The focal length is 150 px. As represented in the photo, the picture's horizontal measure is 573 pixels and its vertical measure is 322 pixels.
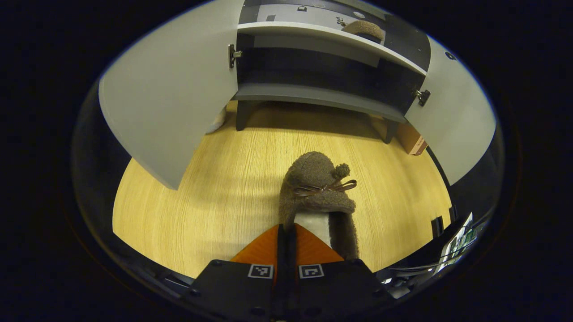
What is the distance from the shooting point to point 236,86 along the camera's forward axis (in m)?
0.260

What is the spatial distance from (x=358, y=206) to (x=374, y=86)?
21.86 inches

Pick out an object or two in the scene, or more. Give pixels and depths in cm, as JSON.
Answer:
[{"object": "fuzzy brown slipper", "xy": [318, 197], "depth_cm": 15.2}]

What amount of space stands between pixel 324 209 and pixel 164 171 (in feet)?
0.574

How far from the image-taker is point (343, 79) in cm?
42.7

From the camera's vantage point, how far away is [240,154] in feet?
1.121

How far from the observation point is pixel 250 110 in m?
0.356

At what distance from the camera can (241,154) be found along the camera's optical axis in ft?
1.122

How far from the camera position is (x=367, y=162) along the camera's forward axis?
0.356 meters

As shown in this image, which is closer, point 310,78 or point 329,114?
point 310,78

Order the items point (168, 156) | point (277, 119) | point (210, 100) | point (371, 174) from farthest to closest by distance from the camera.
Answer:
1. point (277, 119)
2. point (371, 174)
3. point (210, 100)
4. point (168, 156)

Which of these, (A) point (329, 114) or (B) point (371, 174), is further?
(A) point (329, 114)

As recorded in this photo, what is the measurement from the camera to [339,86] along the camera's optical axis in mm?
362

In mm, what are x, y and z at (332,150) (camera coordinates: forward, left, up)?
(372, -126, 38)

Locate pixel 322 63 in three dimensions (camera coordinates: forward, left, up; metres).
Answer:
(0.389, -0.134, 0.412)

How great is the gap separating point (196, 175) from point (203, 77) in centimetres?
24.7

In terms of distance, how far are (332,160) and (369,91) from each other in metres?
0.338

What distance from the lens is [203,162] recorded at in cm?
31.5
